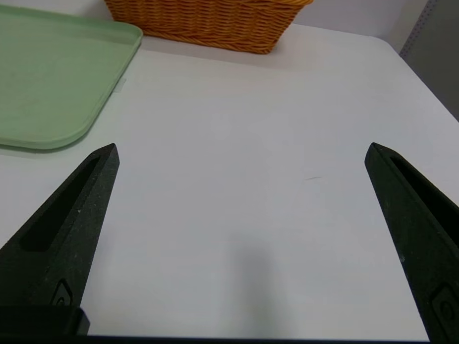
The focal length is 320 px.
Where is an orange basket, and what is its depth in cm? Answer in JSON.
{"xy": [236, 18], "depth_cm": 40.6}
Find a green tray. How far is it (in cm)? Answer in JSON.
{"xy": [9, 70], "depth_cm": 32.9}
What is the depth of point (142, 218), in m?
0.220
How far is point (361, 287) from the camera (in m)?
0.203
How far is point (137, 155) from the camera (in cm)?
26.5
